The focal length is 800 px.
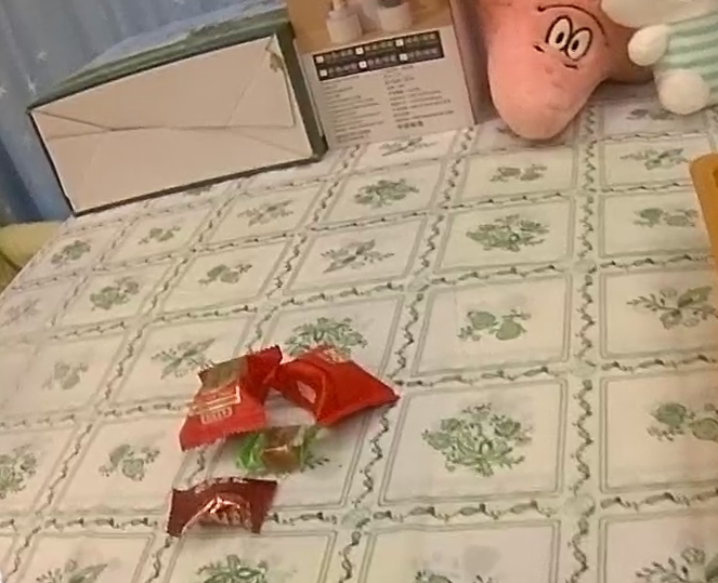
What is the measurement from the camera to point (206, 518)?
0.370 meters

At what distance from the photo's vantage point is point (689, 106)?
562mm

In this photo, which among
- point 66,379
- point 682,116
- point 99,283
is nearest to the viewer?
point 66,379

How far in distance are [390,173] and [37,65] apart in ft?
3.092

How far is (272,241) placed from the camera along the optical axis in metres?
0.598

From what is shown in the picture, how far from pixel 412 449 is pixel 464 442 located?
2.5 cm

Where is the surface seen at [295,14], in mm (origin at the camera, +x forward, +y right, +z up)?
(651, -60, 232)

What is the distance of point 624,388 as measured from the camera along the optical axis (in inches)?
14.43

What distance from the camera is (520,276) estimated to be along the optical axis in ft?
1.522

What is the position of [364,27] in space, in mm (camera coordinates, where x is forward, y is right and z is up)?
(645, -2, 218)

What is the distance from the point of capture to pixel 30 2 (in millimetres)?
1221

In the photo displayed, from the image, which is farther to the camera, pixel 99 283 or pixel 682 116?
pixel 99 283

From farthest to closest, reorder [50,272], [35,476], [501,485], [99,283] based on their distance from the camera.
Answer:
[50,272] → [99,283] → [35,476] → [501,485]

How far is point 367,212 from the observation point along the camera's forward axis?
23.10 inches

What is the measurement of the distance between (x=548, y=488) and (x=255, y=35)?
0.470m

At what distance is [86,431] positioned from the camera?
481 millimetres

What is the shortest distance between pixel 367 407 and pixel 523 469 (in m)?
0.099

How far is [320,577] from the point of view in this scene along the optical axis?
331mm

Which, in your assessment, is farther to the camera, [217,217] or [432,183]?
[217,217]

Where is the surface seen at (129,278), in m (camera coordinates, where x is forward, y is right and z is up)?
(0.623, -0.181, 0.015)

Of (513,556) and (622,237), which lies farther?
(622,237)

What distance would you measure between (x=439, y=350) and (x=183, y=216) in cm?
33.8

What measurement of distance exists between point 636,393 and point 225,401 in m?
0.203
